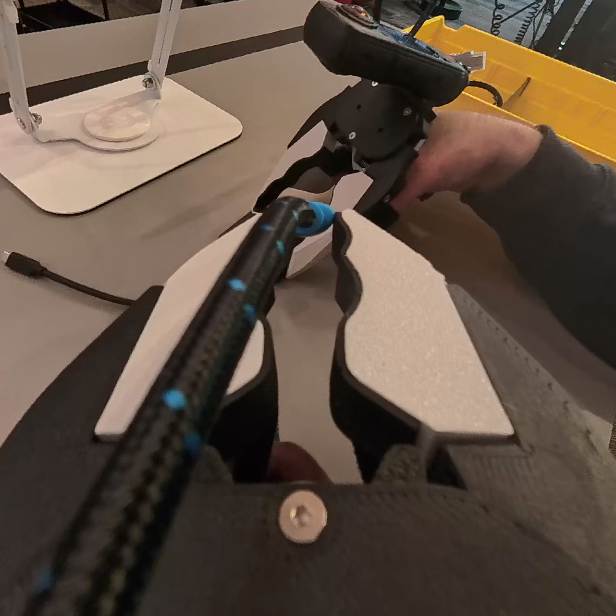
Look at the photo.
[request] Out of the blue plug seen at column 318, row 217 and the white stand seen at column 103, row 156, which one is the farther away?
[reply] the white stand
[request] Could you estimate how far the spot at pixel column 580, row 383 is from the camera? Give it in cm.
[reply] approx. 30.2 centimetres
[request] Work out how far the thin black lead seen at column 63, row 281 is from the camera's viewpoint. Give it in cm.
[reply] approx. 26.8 centimetres
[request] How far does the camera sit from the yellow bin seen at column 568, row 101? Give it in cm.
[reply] approx. 45.1 centimetres
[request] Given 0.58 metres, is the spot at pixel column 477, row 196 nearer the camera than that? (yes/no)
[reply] yes
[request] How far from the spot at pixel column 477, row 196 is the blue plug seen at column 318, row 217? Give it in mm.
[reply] approx. 246 millimetres
